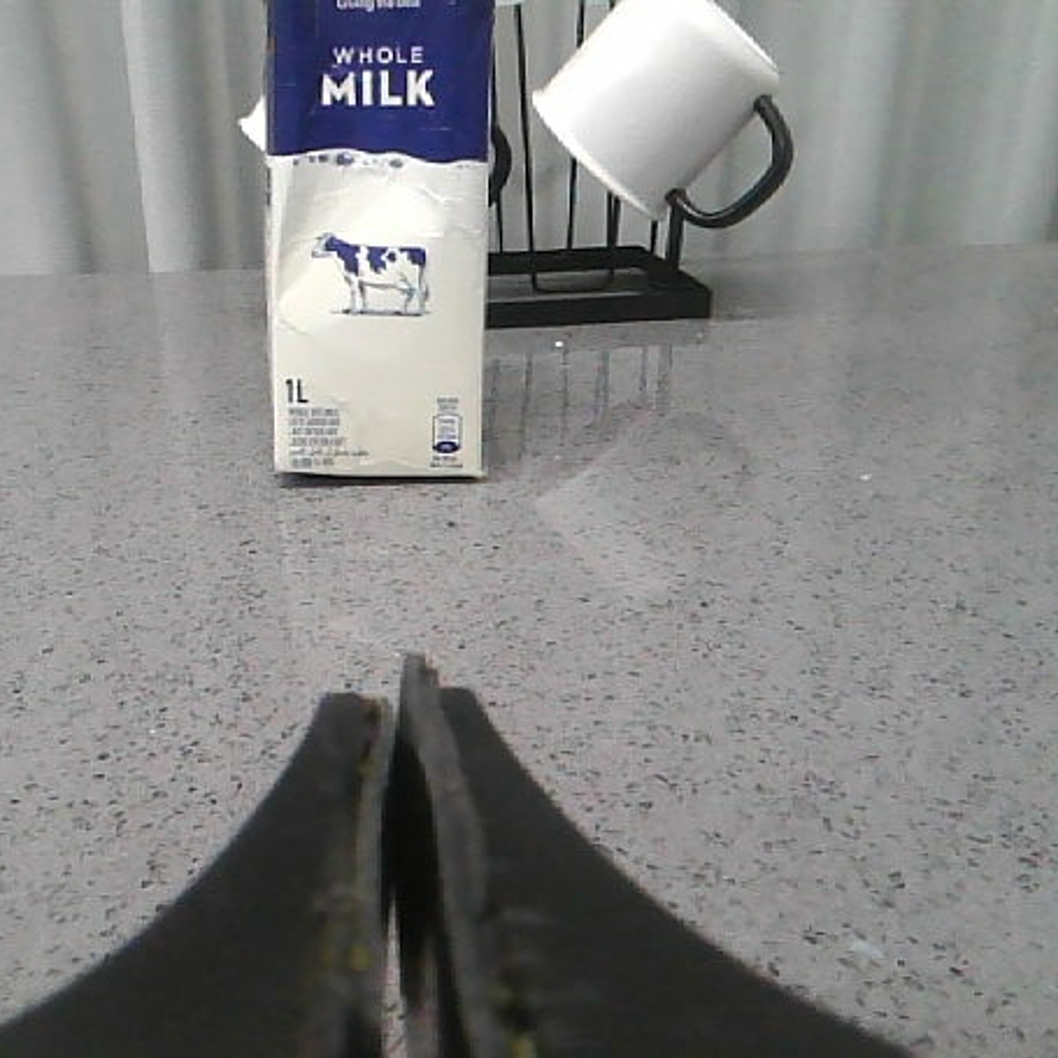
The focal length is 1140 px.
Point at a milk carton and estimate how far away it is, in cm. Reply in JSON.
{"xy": [380, 82], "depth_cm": 35.5}
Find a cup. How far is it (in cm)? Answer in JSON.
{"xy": [670, 75], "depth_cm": 53.2}
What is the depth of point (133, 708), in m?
0.282
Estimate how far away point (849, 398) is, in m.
0.482
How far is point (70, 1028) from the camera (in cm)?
6.2
